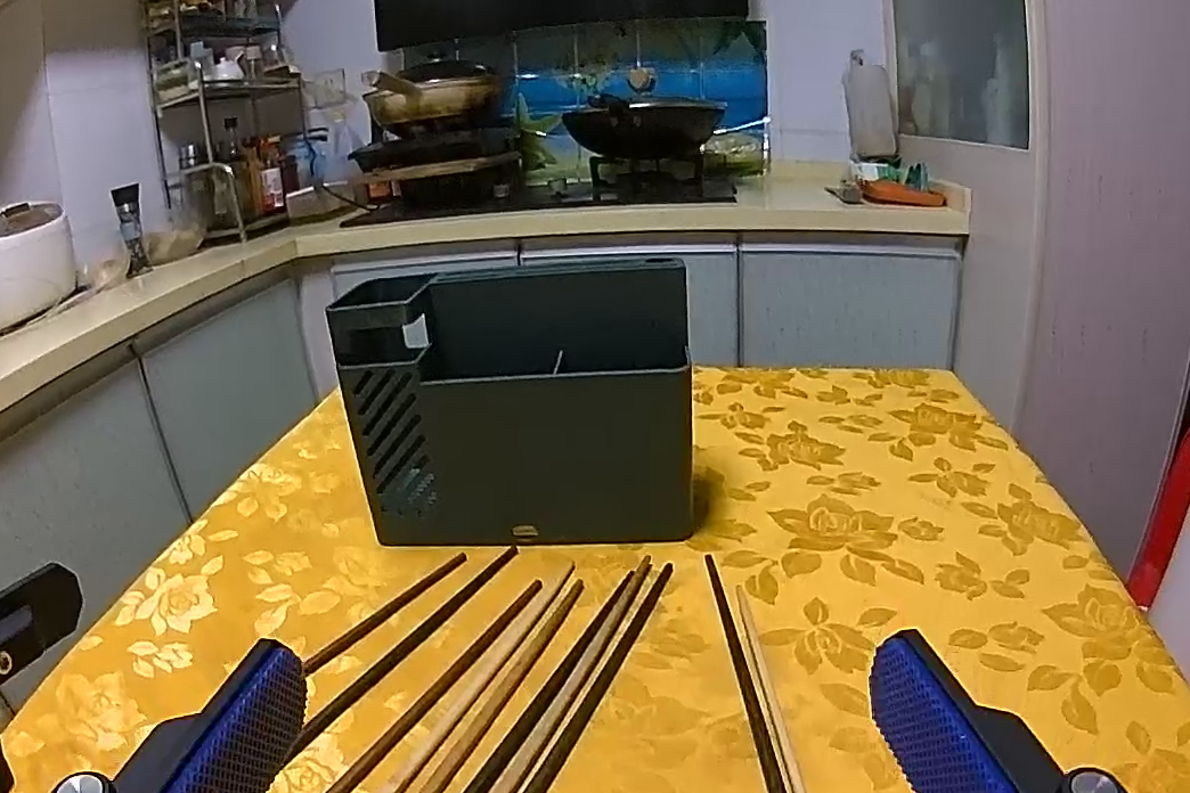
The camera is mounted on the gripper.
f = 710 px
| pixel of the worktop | x=880, y=503 |
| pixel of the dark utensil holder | x=527, y=423 |
